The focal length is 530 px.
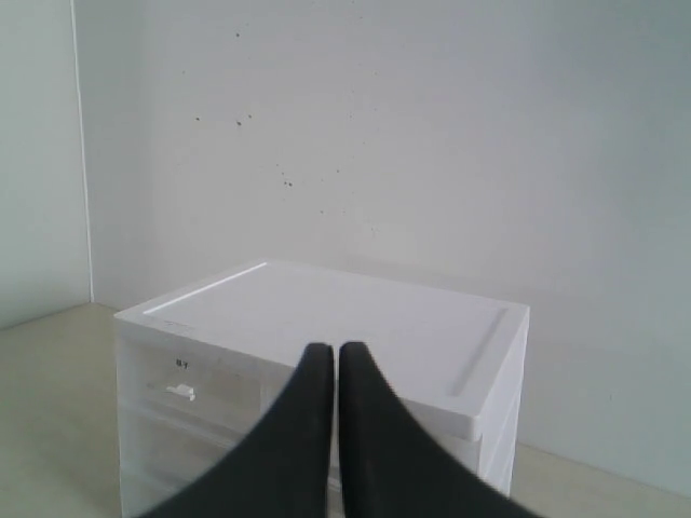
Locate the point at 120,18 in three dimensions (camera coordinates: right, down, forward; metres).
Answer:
(-0.395, -0.384, 0.949)

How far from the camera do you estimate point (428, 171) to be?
71.8cm

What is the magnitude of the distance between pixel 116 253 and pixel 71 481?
1.815 feet

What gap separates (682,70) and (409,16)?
318 millimetres

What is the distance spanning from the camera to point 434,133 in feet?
2.309

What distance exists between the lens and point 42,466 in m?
0.638

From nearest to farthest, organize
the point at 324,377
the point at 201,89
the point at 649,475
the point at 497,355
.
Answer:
the point at 324,377 < the point at 497,355 < the point at 649,475 < the point at 201,89

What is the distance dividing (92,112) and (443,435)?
0.940 m

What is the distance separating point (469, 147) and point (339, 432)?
623 mm

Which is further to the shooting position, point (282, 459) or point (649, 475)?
point (649, 475)

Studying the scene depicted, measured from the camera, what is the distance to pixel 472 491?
0.065m

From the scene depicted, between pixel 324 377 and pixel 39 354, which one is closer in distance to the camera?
pixel 324 377

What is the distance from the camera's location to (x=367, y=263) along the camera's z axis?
31.25 inches

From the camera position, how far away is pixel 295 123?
809 millimetres

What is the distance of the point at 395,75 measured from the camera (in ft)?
2.342

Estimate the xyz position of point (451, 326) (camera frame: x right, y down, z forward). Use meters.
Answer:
(0.108, 0.091, 0.536)

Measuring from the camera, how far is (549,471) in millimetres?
681

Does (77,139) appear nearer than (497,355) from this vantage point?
No

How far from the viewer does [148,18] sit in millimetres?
917

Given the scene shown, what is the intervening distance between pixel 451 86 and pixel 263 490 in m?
0.671

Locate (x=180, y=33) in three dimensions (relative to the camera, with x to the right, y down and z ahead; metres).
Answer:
(-0.270, -0.334, 0.888)

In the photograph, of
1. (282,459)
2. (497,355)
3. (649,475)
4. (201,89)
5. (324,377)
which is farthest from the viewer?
(201,89)

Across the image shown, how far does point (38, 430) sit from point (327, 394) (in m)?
0.772
